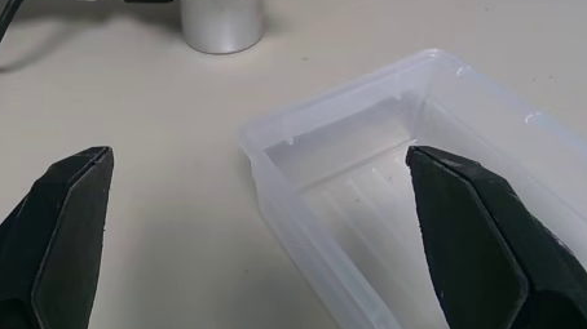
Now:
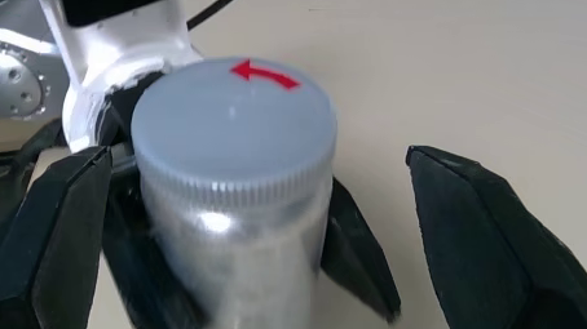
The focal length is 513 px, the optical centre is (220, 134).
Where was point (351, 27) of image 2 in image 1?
out of view
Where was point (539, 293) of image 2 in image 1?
on the gripper
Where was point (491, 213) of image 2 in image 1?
on the gripper
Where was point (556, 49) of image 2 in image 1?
out of view
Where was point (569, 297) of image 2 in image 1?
on the gripper
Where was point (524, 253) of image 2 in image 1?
on the gripper
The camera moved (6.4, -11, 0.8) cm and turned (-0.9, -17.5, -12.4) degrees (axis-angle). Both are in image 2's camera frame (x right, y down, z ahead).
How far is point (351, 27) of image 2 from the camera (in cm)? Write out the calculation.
Match in image 1: out of view, so can't triangulate
Estimated depth: about 48.3 cm
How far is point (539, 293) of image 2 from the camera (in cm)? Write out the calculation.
Match in image 1: it moves with the camera, so can't triangulate
Estimated depth: about 7.4 cm
